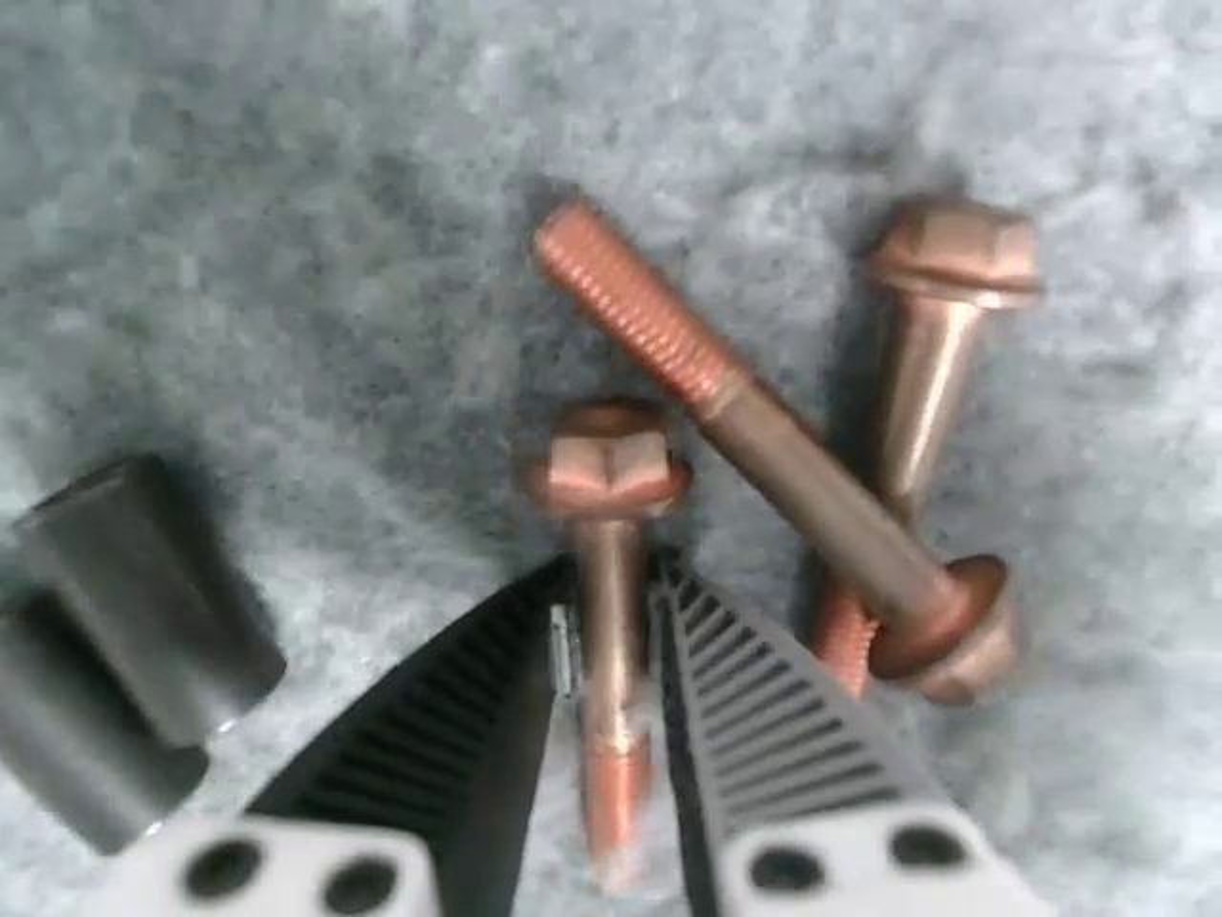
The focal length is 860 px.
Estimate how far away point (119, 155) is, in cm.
9.2
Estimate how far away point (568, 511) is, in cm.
10.5
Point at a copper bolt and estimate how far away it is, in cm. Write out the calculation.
Pixel: (936, 610)
Edge pixels: (588, 315), (969, 643)
Apparent span = √((969 - 588)² + (643 - 315)²) = 503 px
Physical span ≈ 6.0 cm
Depth = focal length · physical span / apparent span = 860 · 6.0 / 503 = 10.3 cm
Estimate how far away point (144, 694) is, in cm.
10.5
